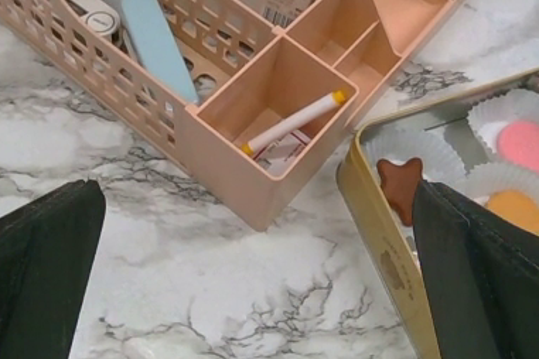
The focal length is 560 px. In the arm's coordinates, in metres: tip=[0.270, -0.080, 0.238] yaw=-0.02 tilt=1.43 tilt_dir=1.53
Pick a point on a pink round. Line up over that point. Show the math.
Pink round: pixel (525, 143)
Where the gripper would land: (221, 346)
Offset right in the picture ≈ 0.224 m
Offset up in the picture ≈ 0.149 m
Picture right, in the arm's axes = (cos(yaw), sin(yaw)) = (cos(-0.02), sin(-0.02)) = (1.000, -0.020)
Picture up, in the arm's axes = (-sin(yaw), cos(yaw)) = (0.020, 1.000)
Move = offset right × picture right + offset up × picture up = 0.224 × (1.000, -0.020) + 0.149 × (0.020, 1.000) = (0.227, 0.145) m
Target = tip + move = (0.270, -0.080) + (0.227, 0.145) = (0.497, 0.065) m
Length of the move = √(0.227² + 0.145²) = 0.269 m
Lined up before moving (within 0.02 m)? 0.269 ≥ 0.02, so no
